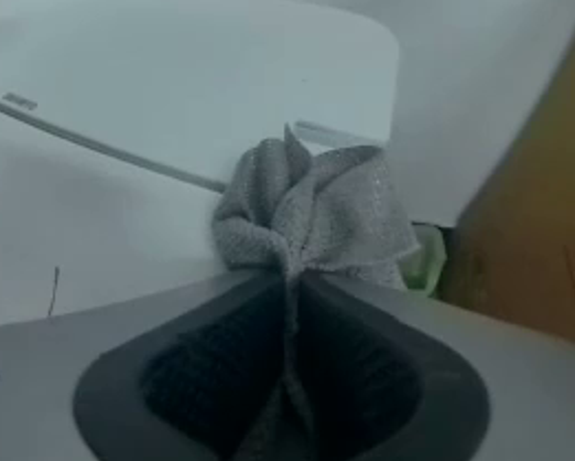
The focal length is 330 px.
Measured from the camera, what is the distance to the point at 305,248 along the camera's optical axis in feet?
0.40

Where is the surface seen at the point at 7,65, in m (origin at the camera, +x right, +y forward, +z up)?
(-0.212, 0.185, 0.104)

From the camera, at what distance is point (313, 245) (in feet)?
0.40

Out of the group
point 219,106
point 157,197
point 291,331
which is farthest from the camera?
point 219,106

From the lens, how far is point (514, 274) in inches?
15.42

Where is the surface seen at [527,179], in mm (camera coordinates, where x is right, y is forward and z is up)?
(313, 385, 45)

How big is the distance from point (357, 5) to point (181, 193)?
306 millimetres

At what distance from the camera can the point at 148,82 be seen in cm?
17.9

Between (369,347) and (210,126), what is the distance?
0.424 ft

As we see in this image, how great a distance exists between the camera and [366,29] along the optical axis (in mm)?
213

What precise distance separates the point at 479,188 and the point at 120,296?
0.55 metres

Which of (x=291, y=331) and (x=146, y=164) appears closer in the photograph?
(x=291, y=331)

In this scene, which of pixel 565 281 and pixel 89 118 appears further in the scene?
pixel 565 281

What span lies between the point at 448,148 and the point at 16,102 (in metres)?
0.51

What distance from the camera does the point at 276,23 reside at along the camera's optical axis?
21.3 centimetres

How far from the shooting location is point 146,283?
13.0 centimetres

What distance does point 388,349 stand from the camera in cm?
7.7

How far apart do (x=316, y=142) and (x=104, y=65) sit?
15.2 centimetres

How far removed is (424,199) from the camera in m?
0.57

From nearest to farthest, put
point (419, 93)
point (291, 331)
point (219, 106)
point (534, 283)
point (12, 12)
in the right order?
point (291, 331), point (219, 106), point (12, 12), point (534, 283), point (419, 93)

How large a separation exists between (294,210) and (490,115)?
0.41m

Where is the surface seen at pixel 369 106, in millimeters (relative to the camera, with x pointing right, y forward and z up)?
(47, 175, 67)

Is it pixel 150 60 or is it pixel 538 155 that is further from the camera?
pixel 538 155
